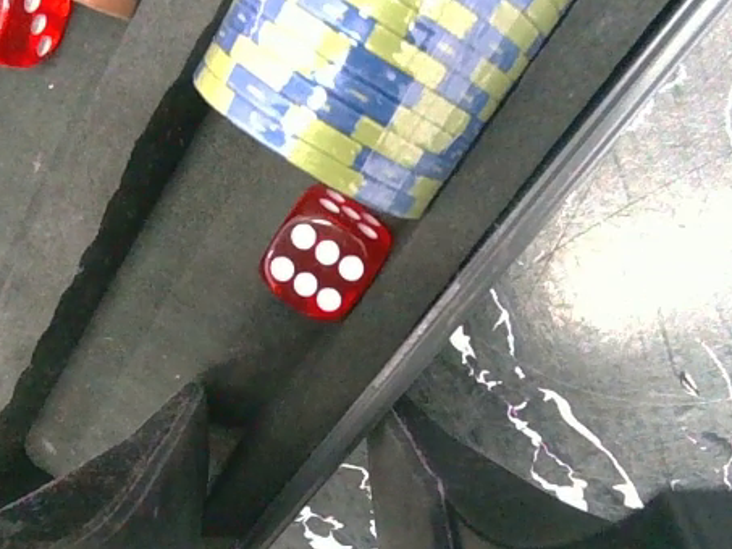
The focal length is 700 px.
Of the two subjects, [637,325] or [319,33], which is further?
[637,325]

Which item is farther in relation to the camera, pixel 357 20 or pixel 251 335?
pixel 251 335

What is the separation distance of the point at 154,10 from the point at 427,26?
0.043m

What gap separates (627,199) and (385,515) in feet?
0.271

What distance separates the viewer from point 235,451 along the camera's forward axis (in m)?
0.134

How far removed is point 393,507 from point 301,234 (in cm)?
4.7

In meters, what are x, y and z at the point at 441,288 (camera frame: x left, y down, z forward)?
(-0.011, 0.002, 0.109)

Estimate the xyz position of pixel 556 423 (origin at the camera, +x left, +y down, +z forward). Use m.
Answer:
(-0.044, 0.035, 0.168)

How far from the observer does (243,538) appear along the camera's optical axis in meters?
0.129

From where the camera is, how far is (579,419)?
0.167 m

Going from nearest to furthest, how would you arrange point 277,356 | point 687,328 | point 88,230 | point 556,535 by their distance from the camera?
1. point 556,535
2. point 88,230
3. point 277,356
4. point 687,328

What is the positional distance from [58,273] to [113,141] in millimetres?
26

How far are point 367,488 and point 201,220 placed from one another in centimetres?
8.8

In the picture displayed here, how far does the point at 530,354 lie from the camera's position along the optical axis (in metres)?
0.165

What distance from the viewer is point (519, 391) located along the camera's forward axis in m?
0.167

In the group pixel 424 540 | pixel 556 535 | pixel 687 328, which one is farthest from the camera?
pixel 687 328

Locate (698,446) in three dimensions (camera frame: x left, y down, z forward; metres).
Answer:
(-0.075, 0.039, 0.165)

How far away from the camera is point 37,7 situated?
115 mm

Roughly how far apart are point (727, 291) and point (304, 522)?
0.117 m

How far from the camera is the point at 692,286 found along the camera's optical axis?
0.155 meters

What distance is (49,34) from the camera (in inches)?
4.73

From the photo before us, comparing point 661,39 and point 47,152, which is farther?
point 47,152

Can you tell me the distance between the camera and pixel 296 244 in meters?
0.114
